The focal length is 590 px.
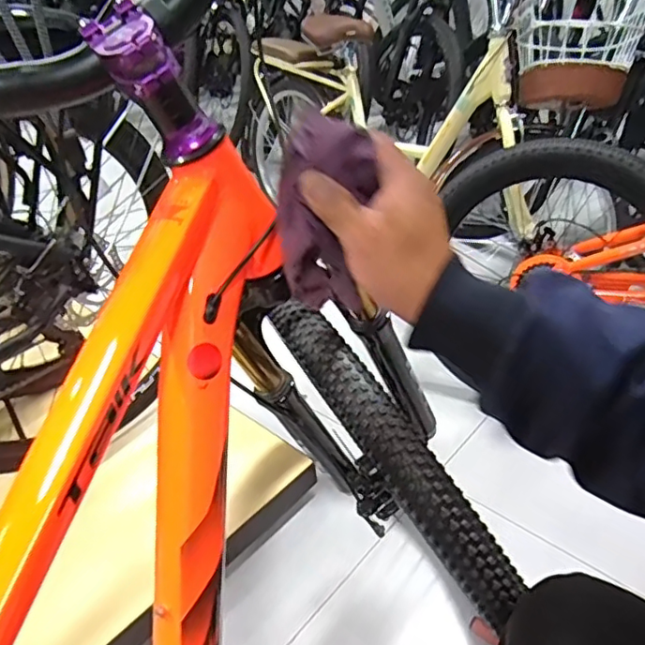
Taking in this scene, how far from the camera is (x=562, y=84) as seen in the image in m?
1.272

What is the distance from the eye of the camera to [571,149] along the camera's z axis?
1.048 metres

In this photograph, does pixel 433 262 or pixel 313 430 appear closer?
pixel 433 262

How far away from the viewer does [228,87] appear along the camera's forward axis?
2505 millimetres

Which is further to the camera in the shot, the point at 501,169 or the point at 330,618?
the point at 501,169

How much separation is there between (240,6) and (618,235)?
1798 millimetres

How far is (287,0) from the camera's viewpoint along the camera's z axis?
226.2 centimetres

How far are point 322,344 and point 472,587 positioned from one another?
0.261m

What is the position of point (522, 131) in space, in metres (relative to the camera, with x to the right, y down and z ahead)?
(0.458, -0.437, 1.344)

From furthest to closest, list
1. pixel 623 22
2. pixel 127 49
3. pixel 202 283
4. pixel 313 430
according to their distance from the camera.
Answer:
1. pixel 623 22
2. pixel 313 430
3. pixel 202 283
4. pixel 127 49

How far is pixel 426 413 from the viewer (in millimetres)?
776

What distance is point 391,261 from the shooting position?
0.379 m

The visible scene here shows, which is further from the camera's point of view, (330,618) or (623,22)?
(623,22)

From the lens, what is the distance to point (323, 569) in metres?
1.101

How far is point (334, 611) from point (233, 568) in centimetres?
24.6

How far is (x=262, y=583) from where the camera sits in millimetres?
1108

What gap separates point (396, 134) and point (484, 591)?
5.590 feet

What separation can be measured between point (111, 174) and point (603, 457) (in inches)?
38.52

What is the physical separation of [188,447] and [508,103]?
47.22 inches

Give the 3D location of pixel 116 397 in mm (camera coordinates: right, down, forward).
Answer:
(-123, 45, 352)

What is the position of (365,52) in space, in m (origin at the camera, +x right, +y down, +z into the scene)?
(0.139, -0.883, 1.917)

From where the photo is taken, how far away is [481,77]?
133.7cm

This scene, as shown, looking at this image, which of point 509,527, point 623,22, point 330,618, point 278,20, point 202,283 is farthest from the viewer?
point 278,20
